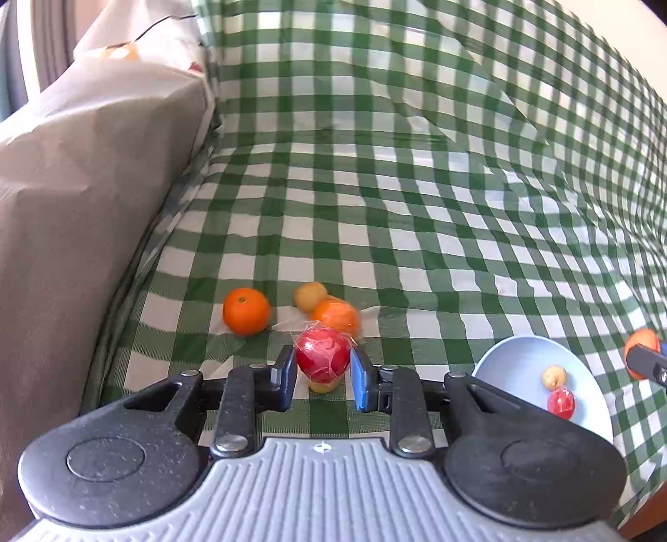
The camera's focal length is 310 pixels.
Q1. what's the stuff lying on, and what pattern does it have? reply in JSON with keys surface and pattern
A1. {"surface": "cloth", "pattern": "green and white checks"}

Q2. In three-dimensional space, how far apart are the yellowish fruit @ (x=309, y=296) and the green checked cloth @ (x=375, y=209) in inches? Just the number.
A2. 6.6

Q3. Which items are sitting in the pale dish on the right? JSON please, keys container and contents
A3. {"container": "pale dish", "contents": ["small yellowish round fruit", "small red round item"]}

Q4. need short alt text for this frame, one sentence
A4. A two-fingered gripper reaches towards a plastic-wrapped red ball-shaped item among small round fruits.

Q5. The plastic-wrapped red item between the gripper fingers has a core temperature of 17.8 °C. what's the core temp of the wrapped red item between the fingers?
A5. Its core temperature is 17.8 °C.

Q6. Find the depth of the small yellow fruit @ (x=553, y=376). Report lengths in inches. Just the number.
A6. 8.9

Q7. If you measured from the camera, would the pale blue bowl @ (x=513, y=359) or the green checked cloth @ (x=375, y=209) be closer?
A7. pale blue bowl

